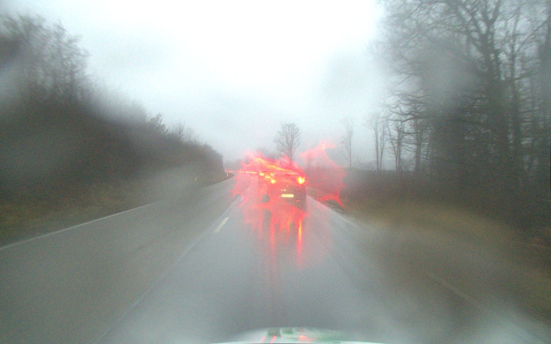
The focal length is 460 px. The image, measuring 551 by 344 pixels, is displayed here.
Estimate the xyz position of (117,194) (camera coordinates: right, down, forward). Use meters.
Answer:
(-9.22, 1.39, 26.35)

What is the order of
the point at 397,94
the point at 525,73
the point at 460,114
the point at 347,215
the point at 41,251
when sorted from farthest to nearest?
the point at 397,94 > the point at 460,114 > the point at 525,73 > the point at 347,215 > the point at 41,251

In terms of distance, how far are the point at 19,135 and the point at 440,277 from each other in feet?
56.2

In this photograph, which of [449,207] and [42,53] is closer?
[449,207]

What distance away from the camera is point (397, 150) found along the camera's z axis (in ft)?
95.0

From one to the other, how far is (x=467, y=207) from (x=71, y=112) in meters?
18.6

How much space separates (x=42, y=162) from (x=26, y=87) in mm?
3088

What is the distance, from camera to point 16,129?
721 inches

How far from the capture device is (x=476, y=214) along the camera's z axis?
646 inches

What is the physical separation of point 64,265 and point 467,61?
2087 cm

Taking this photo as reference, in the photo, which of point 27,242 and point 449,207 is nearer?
point 27,242

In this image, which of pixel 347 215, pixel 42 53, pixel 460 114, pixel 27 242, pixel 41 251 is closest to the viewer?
pixel 41 251

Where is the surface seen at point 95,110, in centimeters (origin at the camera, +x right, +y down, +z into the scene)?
(-1060, -324, 2666)

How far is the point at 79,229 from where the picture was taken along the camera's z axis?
39.7 ft

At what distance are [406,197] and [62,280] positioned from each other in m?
23.7

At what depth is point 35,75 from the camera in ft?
65.1

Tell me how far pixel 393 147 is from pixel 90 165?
17.7m

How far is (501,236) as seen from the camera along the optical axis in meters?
14.0

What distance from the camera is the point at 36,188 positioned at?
1872 cm

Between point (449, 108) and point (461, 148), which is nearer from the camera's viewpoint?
point (461, 148)

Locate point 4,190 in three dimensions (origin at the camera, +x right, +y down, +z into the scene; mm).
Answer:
(-9871, 718, 16608)

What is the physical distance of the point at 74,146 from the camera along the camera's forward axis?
23250 mm

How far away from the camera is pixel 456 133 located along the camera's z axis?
20.6 meters
